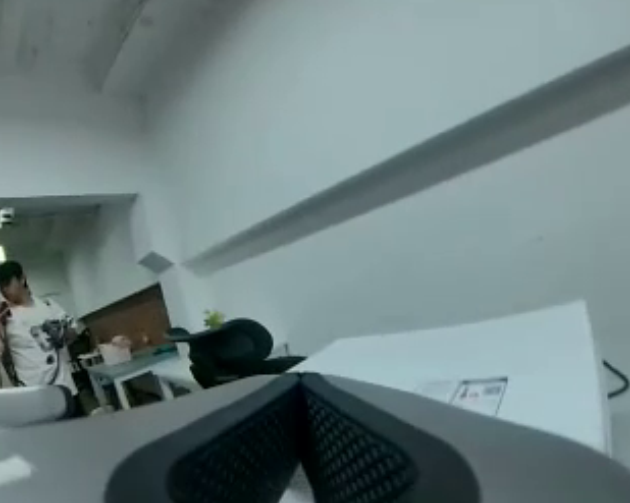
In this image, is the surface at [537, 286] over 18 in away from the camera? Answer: yes
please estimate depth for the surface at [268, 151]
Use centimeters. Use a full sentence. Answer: Relative to the camera, the surface at [268, 151] sits at a depth of 161.7 cm.
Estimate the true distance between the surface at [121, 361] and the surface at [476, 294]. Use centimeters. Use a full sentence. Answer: Measured in 3D, the distance from the surface at [121, 361] to the surface at [476, 294] is 304.1 cm.
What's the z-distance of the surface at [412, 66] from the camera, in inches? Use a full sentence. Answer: Seen from the camera, the surface at [412, 66] lies at a depth of 41.9 in.
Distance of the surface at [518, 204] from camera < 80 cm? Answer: no
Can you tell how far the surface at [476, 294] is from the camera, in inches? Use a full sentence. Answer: In camera coordinates, the surface at [476, 294] has a depth of 47.4 in.
